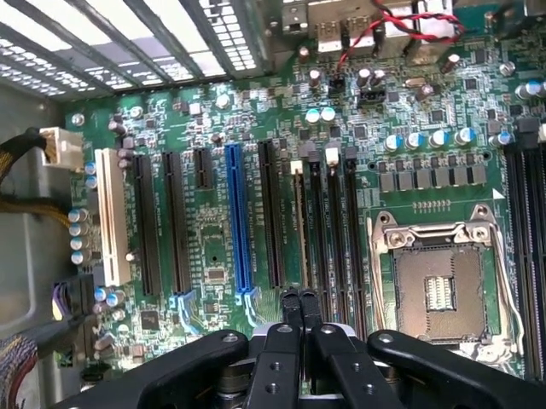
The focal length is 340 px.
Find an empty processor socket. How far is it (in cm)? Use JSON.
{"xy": [440, 290], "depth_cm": 20.0}
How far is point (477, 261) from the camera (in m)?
0.20
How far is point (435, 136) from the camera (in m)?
0.19
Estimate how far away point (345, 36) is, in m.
0.20
